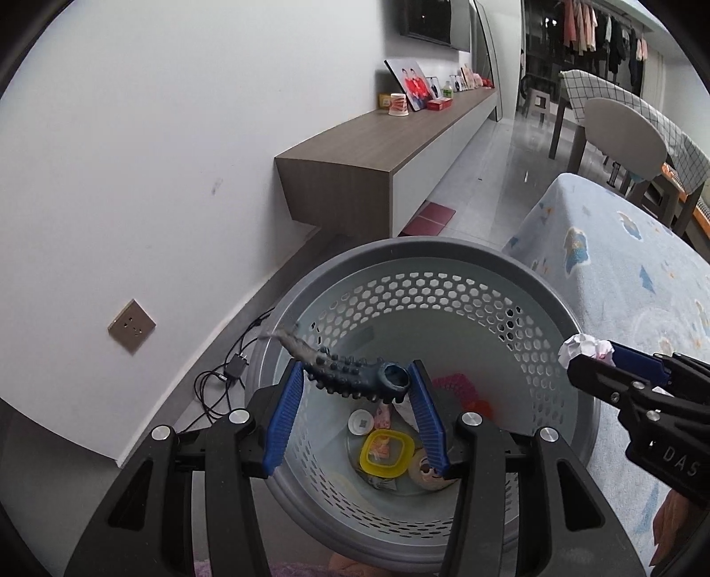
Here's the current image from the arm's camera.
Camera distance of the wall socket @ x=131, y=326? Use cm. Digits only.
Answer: 41.1
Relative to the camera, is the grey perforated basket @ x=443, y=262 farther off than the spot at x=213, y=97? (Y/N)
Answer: N
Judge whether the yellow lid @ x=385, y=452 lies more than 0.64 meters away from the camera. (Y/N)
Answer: N
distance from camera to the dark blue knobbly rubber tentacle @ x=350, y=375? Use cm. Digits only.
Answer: 11.3
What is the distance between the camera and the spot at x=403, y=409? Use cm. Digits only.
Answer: 35.7
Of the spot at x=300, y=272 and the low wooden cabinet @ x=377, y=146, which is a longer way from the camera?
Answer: spot at x=300, y=272
